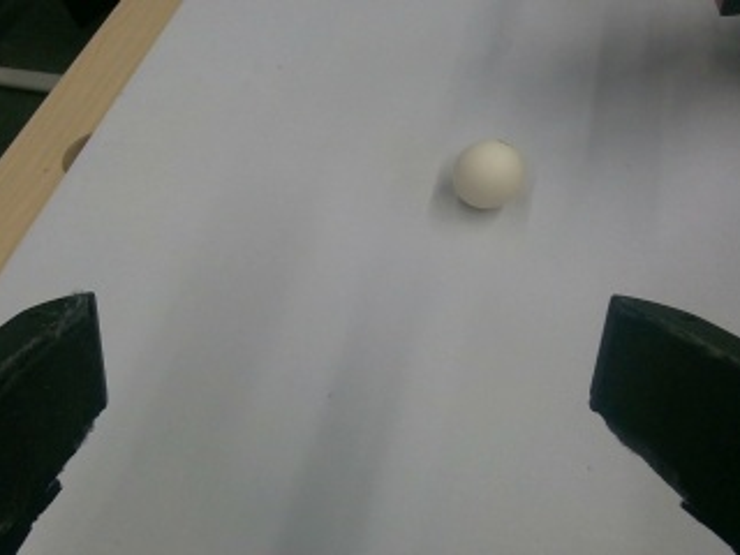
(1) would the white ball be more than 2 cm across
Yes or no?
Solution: yes
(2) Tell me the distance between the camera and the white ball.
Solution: 27.8 cm
